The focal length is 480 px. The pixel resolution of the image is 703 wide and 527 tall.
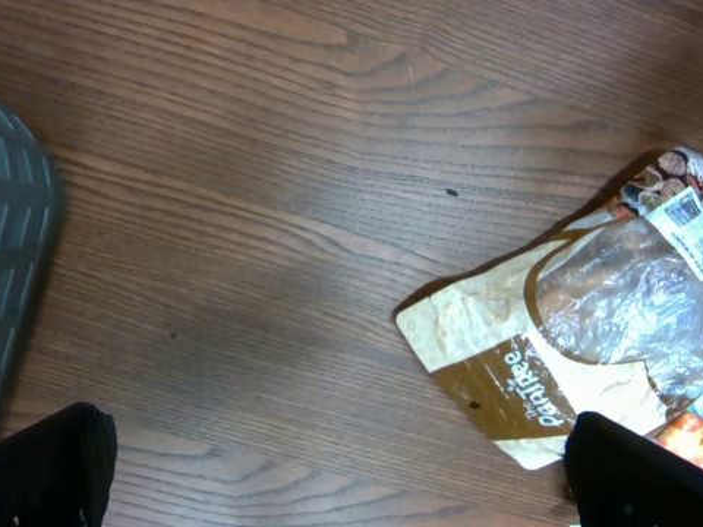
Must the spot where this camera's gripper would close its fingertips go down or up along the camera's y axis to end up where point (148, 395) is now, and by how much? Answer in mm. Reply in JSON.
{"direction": "down", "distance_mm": 53}

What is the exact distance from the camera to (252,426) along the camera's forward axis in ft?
1.038

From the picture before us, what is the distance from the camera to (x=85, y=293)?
0.297 meters

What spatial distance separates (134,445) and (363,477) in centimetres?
15.6

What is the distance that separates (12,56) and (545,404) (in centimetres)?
38.6

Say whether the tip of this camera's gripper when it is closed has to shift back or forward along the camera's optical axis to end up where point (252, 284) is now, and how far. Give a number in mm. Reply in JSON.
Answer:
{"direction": "forward", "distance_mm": 214}

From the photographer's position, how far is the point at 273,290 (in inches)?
12.26

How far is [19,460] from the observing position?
0.070m

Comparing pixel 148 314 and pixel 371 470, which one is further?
pixel 371 470

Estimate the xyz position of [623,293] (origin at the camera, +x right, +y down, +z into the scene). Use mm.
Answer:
(163, 18, 288)

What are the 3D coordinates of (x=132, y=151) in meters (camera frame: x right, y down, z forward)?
(-0.138, -0.070, 0.294)

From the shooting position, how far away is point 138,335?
30.3cm

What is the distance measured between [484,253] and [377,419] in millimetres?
135

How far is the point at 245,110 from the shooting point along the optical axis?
30.1cm

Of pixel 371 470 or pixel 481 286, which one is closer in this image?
pixel 481 286

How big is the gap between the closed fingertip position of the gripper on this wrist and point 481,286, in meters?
0.224

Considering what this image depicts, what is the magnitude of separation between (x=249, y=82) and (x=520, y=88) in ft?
0.592

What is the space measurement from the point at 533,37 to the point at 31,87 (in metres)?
0.324

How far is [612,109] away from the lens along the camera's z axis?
334mm

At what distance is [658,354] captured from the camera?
0.286 metres

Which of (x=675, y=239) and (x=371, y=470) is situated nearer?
(x=675, y=239)

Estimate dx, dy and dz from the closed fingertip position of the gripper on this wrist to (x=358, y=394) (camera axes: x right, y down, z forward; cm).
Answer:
(0.8, 5.5, 22.9)

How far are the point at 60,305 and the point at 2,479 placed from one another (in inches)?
10.49

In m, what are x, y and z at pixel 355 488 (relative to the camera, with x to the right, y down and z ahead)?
(0.002, 0.156, 0.329)

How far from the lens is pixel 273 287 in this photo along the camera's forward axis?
311 mm
